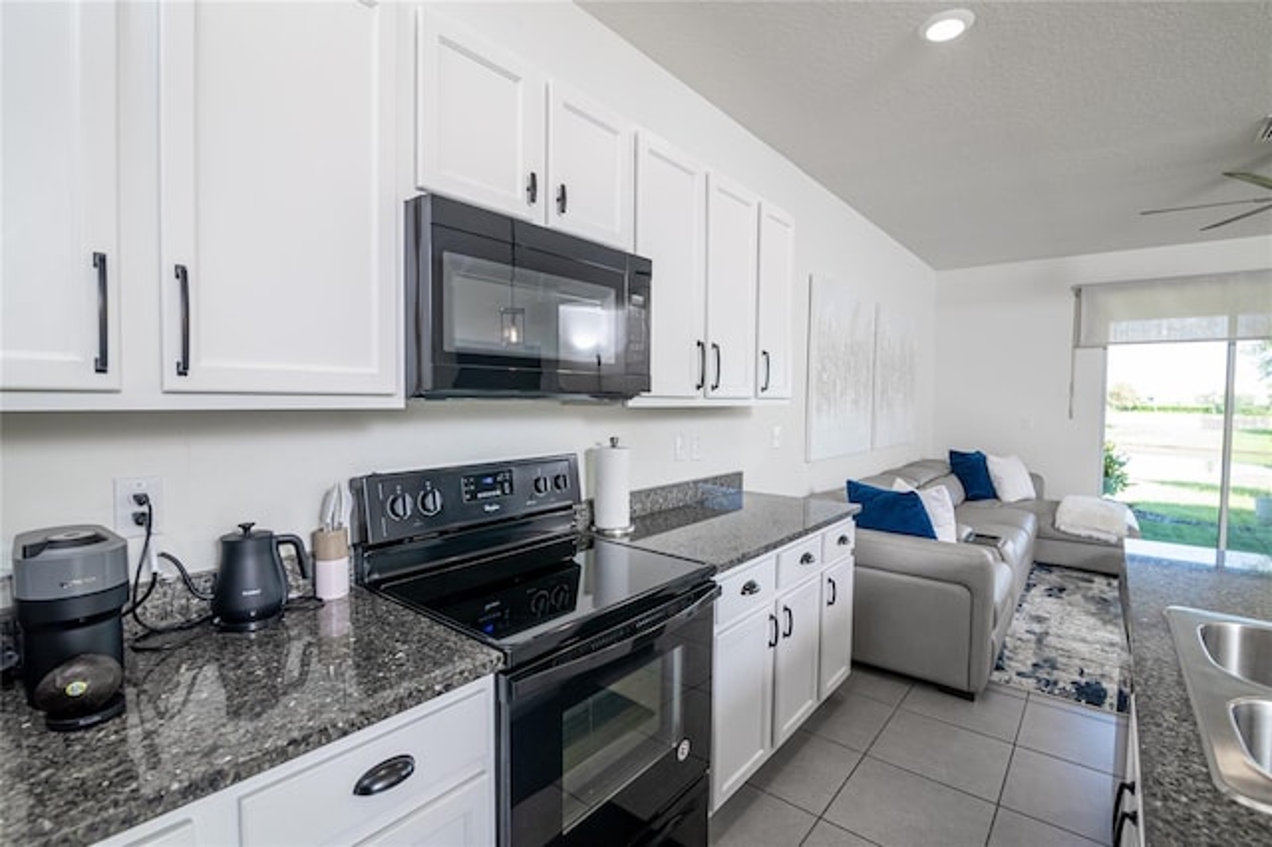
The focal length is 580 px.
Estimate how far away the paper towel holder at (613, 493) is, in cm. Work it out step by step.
Endpoints: (612, 436), (614, 536)
True size ~ 34.7 cm
Apparent size = sqrt((614 - 612)**2 + (536 - 436)**2) = 100 px
Distance = focal length * true size / apparent size = 580 * 34.7 / 100 = 201.3 cm
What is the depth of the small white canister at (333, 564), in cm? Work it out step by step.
Endpoints: (328, 527), (333, 600)
True size ~ 16.6 cm
Apparent size = sqrt((333 - 328)**2 + (600 - 527)**2) = 73 px
Distance = focal length * true size / apparent size = 580 * 16.6 / 73 = 131.9 cm
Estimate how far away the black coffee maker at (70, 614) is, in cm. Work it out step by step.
Endpoints: (74, 524), (72, 730)
True size ~ 29.8 cm
Apparent size = sqrt((74 - 72)**2 + (730 - 524)**2) = 206 px
Distance = focal length * true size / apparent size = 580 * 29.8 / 206 = 83.9 cm
